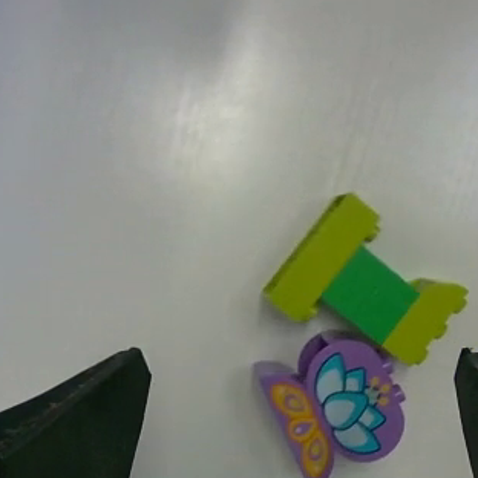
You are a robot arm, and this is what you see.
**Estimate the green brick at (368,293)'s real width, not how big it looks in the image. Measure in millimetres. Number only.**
37

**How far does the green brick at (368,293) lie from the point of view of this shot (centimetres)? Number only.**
28.5

